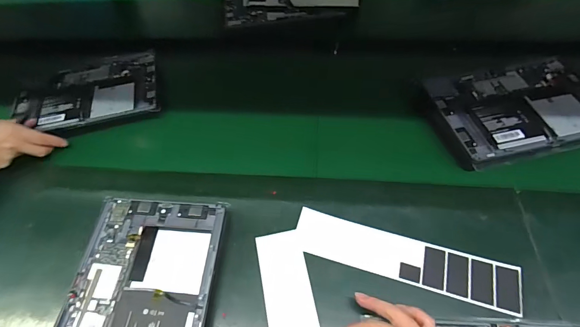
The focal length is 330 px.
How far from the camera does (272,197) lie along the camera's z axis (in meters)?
0.469

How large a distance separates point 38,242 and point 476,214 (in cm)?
59.1

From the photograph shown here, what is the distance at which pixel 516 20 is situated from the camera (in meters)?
0.886

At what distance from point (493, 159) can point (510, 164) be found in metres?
0.021

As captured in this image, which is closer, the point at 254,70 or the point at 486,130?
the point at 486,130

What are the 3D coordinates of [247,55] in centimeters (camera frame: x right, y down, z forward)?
(-8.7, -21.6, 65.9)

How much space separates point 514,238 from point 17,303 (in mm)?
634

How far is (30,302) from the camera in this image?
1.324 feet

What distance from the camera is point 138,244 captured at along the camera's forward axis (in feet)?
1.372

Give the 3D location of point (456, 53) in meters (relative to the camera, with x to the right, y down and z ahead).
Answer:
(0.312, -0.208, 0.641)

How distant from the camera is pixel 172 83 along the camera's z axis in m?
0.599

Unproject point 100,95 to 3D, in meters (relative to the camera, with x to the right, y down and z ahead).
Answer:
(-0.345, -0.123, 0.586)

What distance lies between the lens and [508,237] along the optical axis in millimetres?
436

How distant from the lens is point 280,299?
1.319 ft

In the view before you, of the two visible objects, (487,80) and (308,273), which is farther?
(487,80)

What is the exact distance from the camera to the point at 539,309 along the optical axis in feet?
1.284

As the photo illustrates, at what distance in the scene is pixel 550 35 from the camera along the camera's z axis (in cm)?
82.3

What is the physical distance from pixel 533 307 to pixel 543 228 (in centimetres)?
10.8

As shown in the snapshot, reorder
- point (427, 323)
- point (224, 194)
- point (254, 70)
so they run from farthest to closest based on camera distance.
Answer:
point (254, 70) → point (224, 194) → point (427, 323)

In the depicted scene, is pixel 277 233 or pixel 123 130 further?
pixel 123 130

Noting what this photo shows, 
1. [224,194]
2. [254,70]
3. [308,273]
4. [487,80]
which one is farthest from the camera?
[254,70]

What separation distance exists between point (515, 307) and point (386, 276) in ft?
0.466

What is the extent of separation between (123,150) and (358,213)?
41.9cm
